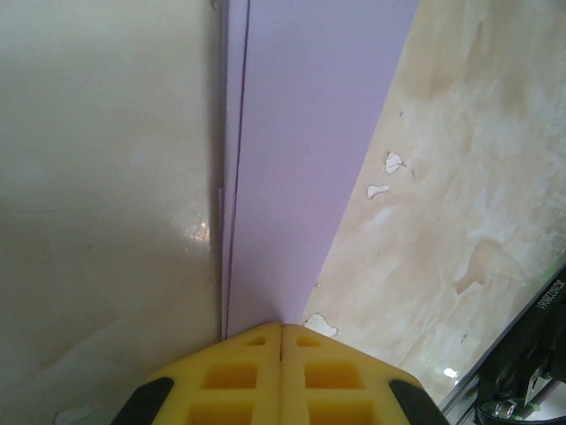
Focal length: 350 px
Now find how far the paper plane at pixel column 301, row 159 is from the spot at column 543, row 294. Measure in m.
0.276
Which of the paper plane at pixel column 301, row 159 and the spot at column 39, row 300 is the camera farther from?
paper plane at pixel column 301, row 159
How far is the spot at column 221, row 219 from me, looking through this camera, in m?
0.074
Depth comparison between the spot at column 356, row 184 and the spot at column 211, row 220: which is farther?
spot at column 356, row 184
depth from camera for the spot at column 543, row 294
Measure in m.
0.261
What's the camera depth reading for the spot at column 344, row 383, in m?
0.072
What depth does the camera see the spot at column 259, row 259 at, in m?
0.082
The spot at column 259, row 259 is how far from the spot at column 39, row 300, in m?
0.043
